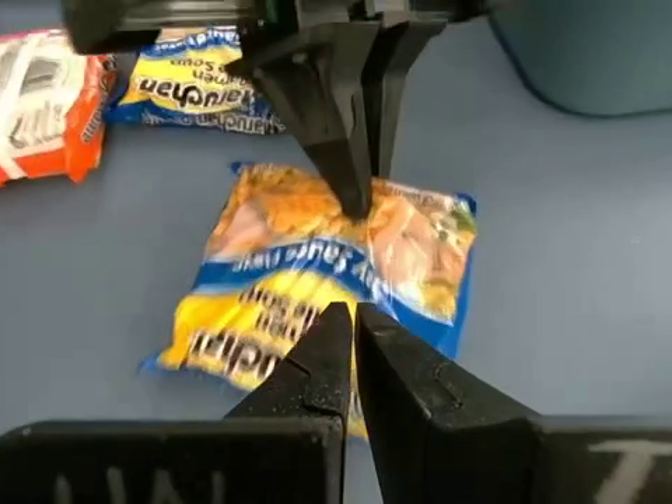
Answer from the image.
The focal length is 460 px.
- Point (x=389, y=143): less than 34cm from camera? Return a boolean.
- true
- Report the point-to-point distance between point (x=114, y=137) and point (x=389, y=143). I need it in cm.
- I'd say 18.7cm.
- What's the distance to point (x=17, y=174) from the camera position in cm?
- Approximately 23.9cm.
